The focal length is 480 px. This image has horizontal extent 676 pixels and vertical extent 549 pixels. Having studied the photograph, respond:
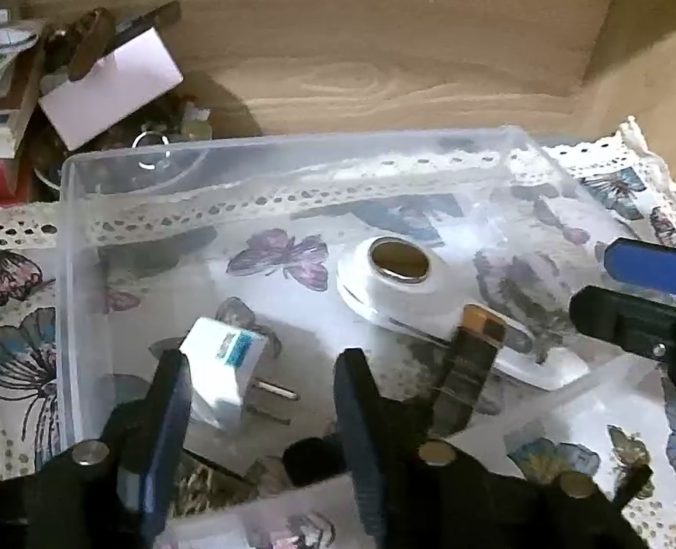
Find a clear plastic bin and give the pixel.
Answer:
[289,146]

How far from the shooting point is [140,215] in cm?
22.8

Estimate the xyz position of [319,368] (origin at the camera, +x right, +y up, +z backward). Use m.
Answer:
(-0.008, -0.043, -0.217)

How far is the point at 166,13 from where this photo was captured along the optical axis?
22.4 centimetres

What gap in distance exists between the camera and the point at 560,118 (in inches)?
18.67

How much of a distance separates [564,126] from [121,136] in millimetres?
467

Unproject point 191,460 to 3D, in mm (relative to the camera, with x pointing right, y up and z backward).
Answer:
(-56, -75, -173)

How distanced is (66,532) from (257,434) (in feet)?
0.458

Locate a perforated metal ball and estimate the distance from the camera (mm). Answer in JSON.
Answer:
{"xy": [199, 487], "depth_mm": 166}

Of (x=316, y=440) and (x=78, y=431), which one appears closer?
(x=78, y=431)

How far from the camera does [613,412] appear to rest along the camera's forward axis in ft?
0.753

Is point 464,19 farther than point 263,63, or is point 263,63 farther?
point 464,19

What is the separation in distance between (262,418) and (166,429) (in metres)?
0.117

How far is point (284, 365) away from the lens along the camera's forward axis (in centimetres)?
21.5

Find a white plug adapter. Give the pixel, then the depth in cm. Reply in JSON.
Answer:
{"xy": [223, 363], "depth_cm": 16.2}

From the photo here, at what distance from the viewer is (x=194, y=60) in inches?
11.24

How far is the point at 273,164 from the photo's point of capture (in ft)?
0.777

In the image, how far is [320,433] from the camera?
19.5 centimetres

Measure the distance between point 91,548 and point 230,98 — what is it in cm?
31.6

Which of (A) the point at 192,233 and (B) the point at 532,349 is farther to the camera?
(A) the point at 192,233
